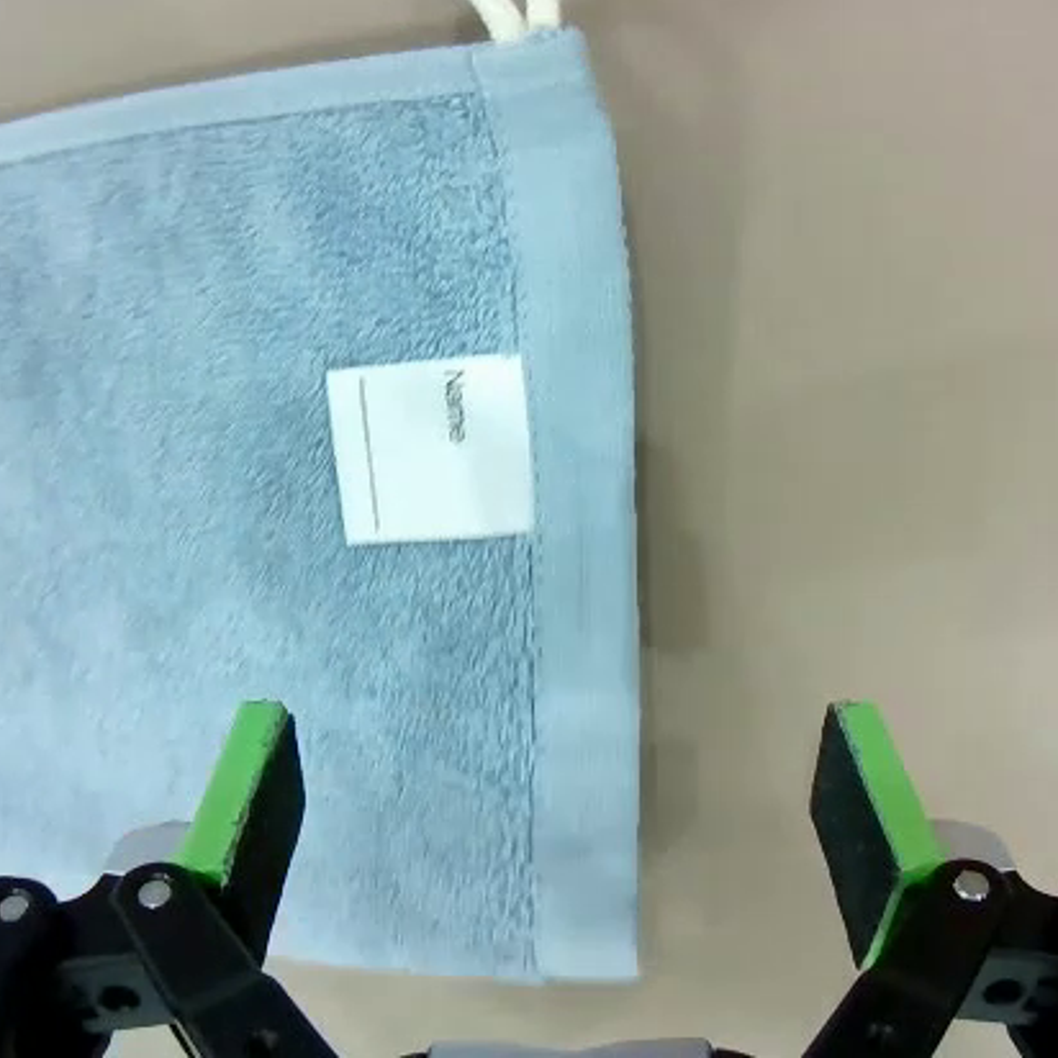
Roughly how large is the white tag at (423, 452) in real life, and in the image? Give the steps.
Actual size ≈ 3.5 cm
Opposite edges: (335, 460), (529, 443)
Size in pixels = √((529 - 335)² + (460 - 443)²) = 195 px
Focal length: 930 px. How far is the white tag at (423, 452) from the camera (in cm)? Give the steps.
Depth = focal length · actual size / size in pixels = 930 · 3.5 / 195 = 16.7 cm
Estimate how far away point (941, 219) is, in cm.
15.5
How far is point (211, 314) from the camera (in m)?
0.165
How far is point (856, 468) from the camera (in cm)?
16.6
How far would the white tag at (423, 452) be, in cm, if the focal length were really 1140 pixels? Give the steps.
Depth = focal length · actual size / size in pixels = 1140 · 3.5 / 195 = 20.5 cm
